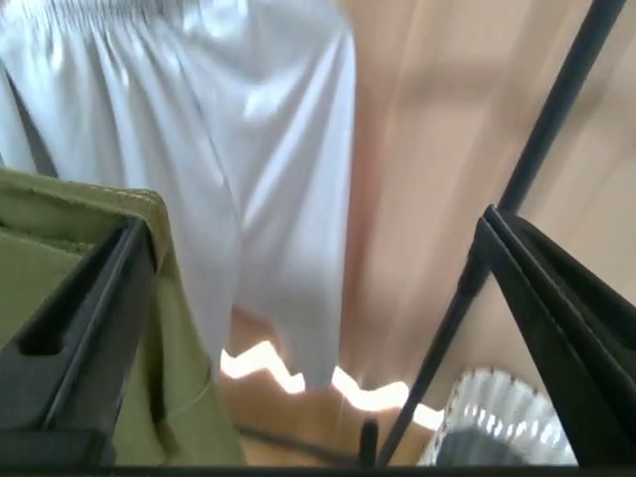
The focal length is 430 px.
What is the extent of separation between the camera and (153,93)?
0.38 m

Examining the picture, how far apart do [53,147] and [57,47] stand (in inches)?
3.27

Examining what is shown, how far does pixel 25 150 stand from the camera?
33.9 centimetres

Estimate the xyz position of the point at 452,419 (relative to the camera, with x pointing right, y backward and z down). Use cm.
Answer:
(26.0, -85.0, 35.2)

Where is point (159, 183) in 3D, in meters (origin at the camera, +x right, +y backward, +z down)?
(-0.165, -0.437, -0.057)

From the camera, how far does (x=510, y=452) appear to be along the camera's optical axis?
846mm

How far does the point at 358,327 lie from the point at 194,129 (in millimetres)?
810

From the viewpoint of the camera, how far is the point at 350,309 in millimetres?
1079

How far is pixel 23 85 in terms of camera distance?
1.020 feet

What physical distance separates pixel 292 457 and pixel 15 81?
1.02 m

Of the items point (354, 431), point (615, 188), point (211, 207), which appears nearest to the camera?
point (211, 207)

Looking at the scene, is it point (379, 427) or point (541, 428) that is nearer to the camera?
point (541, 428)

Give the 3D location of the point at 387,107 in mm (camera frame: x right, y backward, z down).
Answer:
(113, -718, -215)

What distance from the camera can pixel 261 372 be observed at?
1.20 metres

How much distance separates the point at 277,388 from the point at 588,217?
846 millimetres

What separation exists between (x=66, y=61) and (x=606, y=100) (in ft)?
2.19

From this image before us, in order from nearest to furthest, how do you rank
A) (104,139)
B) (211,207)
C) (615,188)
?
(104,139) → (211,207) → (615,188)

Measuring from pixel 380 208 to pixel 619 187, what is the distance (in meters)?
0.38

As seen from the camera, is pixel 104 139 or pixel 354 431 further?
pixel 354 431

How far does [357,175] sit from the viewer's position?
2.677ft

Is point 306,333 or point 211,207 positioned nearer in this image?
point 211,207

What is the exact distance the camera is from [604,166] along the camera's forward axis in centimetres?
68.0

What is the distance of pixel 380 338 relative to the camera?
1136mm
